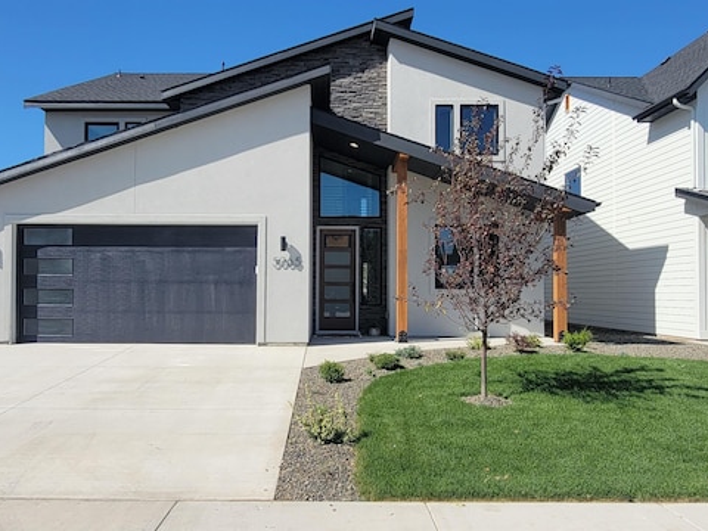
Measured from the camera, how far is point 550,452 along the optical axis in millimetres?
5785

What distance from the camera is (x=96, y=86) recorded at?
729 inches

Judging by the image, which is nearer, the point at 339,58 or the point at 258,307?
the point at 258,307

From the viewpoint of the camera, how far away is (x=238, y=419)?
273 inches

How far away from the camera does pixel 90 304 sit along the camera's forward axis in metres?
12.1

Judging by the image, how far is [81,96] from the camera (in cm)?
1746

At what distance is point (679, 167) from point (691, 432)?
33.8ft

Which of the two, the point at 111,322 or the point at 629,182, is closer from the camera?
the point at 111,322

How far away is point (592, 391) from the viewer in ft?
25.9

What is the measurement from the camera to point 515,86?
1522 cm

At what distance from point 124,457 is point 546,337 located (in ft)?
34.4

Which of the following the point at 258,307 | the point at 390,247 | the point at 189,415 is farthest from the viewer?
the point at 390,247

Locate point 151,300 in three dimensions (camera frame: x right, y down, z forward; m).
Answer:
(-4.27, 0.73, 12.12)

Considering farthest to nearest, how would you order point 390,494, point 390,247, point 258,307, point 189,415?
point 390,247 > point 258,307 > point 189,415 > point 390,494

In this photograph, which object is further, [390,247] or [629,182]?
[629,182]

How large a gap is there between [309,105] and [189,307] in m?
4.93

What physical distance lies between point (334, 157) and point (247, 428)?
29.9ft

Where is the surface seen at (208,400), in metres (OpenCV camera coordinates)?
(-1.94, 1.80, 7.72)

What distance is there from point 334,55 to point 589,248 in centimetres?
994

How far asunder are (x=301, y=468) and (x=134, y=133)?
876cm

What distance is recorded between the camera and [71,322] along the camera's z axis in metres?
12.1

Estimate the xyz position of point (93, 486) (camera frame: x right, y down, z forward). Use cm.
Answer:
(-226, 191, 497)

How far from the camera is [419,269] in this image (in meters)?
13.8
